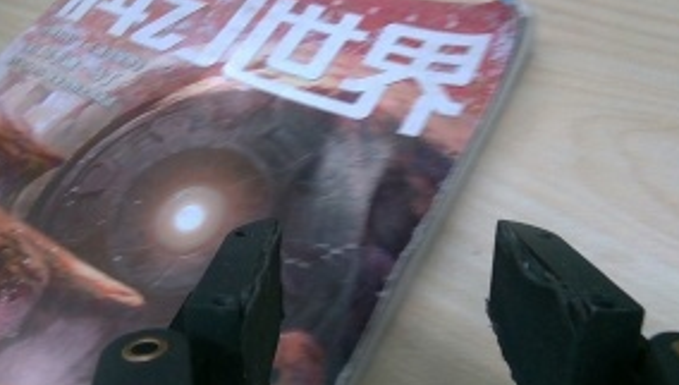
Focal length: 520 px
Q: Range to the spot at pixel (x=553, y=3)?
(A) 9.5 cm
(B) 2.6 cm
(C) 5.0 cm
(D) 18.0 cm
A: (D) 18.0 cm
Q: What's the as-the-crow-flies distance from the spot at pixel (x=185, y=5) to the spot at pixel (x=625, y=166)?
(A) 16.2 cm
(B) 67.7 cm
(C) 138.6 cm
(D) 33.1 cm
A: (A) 16.2 cm
Q: Looking at this photo, what's the depth of the spot at pixel (x=481, y=63)?
(A) 71.5 cm
(B) 153.3 cm
(C) 33.3 cm
(D) 15.5 cm
A: (D) 15.5 cm
